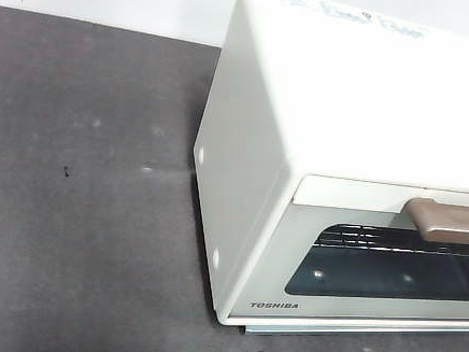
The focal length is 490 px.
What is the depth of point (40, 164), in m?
0.475
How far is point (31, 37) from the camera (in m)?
0.594
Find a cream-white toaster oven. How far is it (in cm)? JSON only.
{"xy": [393, 167], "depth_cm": 28.6}
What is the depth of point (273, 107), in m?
0.299
